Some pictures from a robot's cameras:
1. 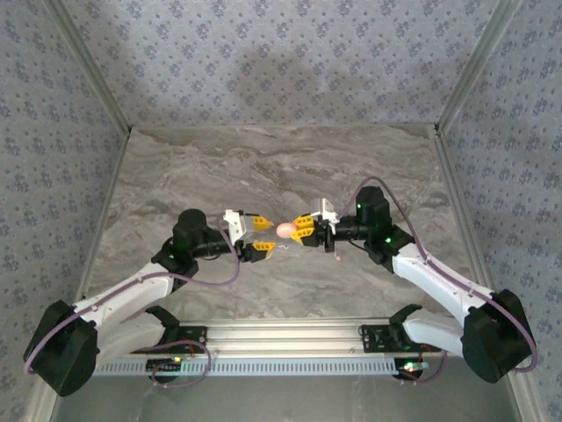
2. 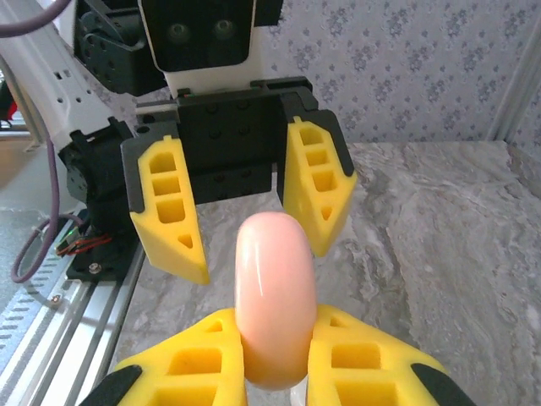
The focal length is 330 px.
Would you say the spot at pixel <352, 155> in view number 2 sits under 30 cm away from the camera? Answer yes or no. no
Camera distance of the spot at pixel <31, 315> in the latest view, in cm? It's roughly 35.8 cm from the lens.
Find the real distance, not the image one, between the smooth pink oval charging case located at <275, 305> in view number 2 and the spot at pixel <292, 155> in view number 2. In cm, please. I'd say 9.8 cm.
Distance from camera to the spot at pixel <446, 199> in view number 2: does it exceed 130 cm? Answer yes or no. no
